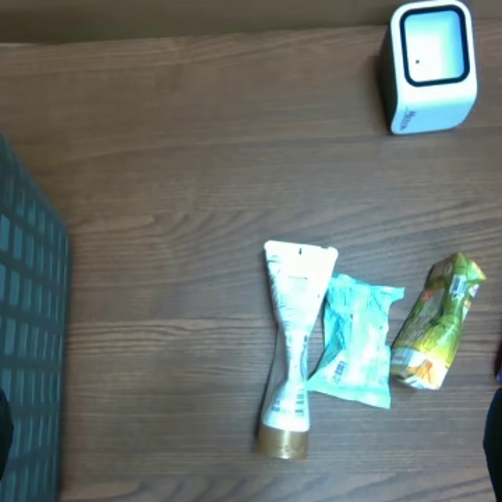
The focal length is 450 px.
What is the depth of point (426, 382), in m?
0.42
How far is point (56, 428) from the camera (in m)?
0.43
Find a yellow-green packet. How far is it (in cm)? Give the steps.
Location: (426, 343)
Endpoints: (407, 383), (469, 260)
Apparent size = sqrt((469 - 407)^2 + (383 - 260)^2) = 138 px
Real size: about 13.5 cm
Depth = focal length * real size / apparent size = 450 * 13.5 / 138 = 44.0 cm
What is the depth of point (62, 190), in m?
0.55
